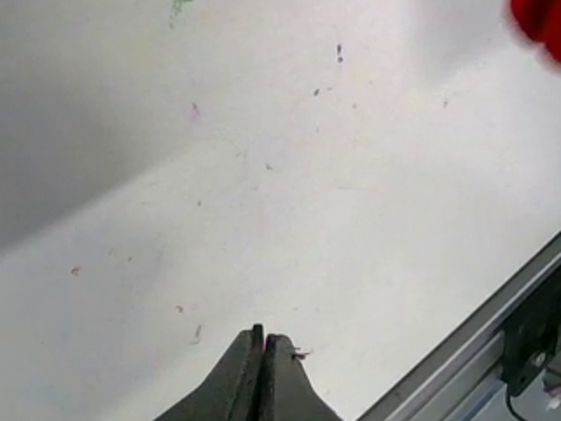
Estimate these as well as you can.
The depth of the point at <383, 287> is 30.6cm.
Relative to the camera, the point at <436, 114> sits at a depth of 29.3cm.
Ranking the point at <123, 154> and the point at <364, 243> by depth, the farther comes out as the point at <364, 243>.
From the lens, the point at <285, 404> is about 9.8cm away.
